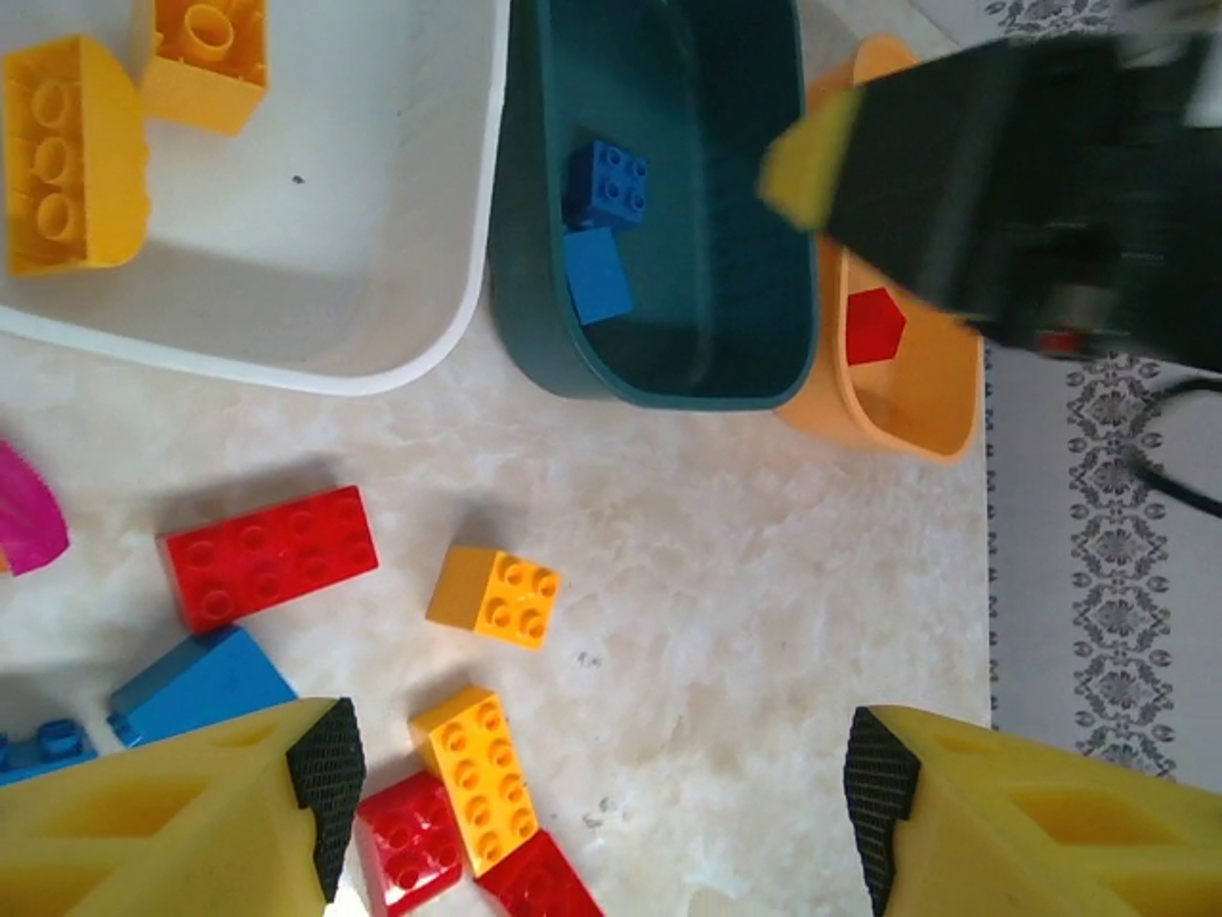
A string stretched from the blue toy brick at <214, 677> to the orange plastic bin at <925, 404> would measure 44.8 cm.
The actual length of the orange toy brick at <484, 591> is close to 4.7 cm.
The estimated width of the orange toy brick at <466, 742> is 3.0 cm.
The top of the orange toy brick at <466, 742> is 2.3 cm above the table.
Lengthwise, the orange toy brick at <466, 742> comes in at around 6.6 cm.
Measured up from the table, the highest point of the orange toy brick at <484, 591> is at 4.2 cm.
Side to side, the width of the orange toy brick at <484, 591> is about 3.0 cm.
